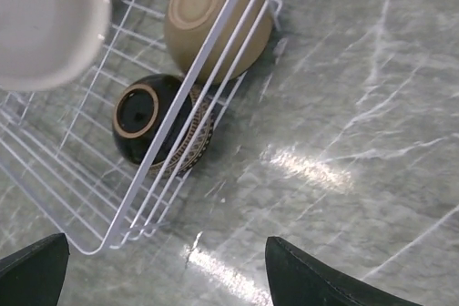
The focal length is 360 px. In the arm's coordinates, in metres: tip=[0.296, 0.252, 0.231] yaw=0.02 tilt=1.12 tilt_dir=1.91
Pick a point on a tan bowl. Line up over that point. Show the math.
Tan bowl: at (195, 5)
Where the gripper would land: (304, 248)
Error right in the picture ~ -0.061 m
Error up in the picture ~ 0.219 m
Picture right, in the arm's axes = (cos(yaw), sin(yaw)) = (cos(0.02), sin(0.02)) = (1.000, 0.020)
Picture up, in the arm's axes = (-sin(yaw), cos(yaw)) = (-0.020, 1.000)
Move = error right * picture right + error up * picture up = -0.061 * (1.000, 0.020) + 0.219 * (-0.020, 1.000) = (-0.065, 0.218) m
Goal = tip + move = (0.296, 0.252) + (-0.065, 0.218) = (0.231, 0.470) m
Distance to move = sqrt((-0.065)**2 + 0.218**2) = 0.227 m
Lined up to begin with (within 0.02 m)? 0.227 >= 0.02, so no
